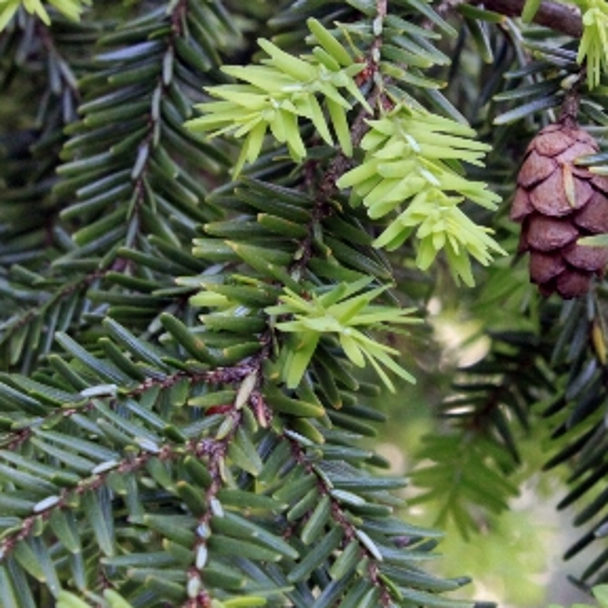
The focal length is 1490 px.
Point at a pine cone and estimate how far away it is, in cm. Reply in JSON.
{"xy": [562, 210], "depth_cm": 19.9}
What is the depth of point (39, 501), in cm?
17.7
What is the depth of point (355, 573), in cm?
18.5
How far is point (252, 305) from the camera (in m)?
0.192
